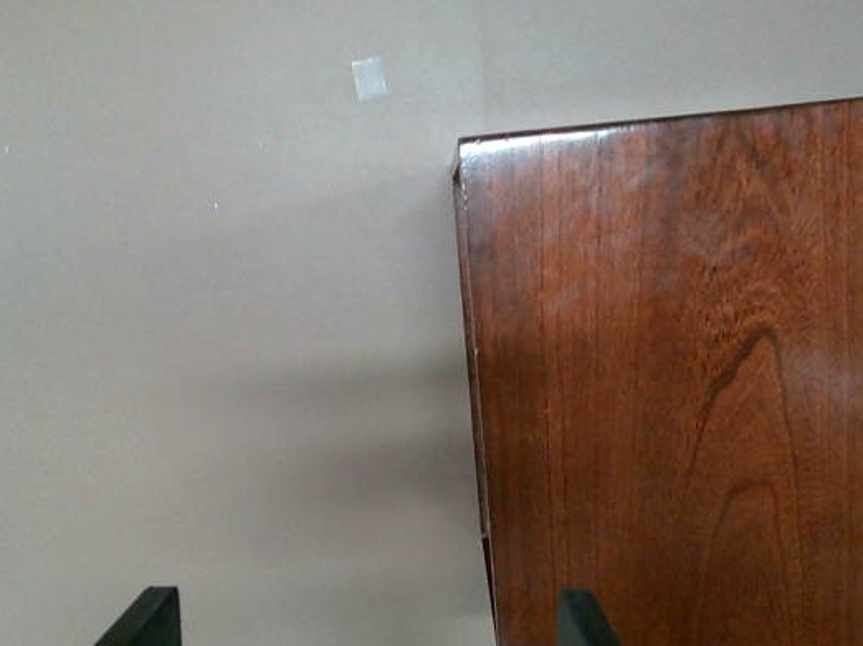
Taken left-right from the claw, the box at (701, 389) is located 17.2 cm to the right.
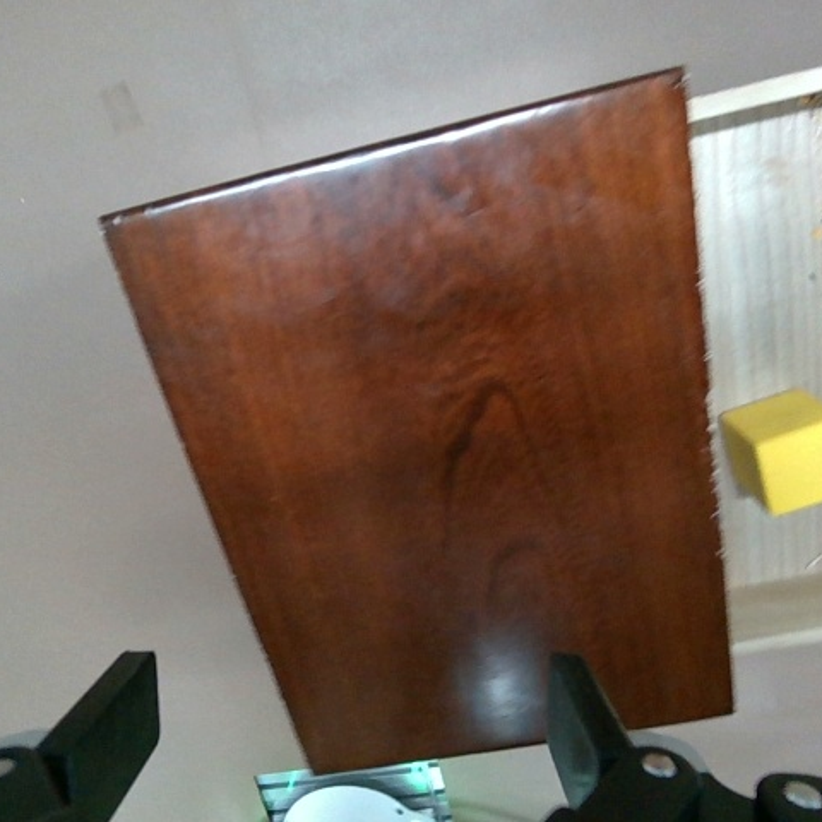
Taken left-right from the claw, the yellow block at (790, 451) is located 22.4 cm to the right.
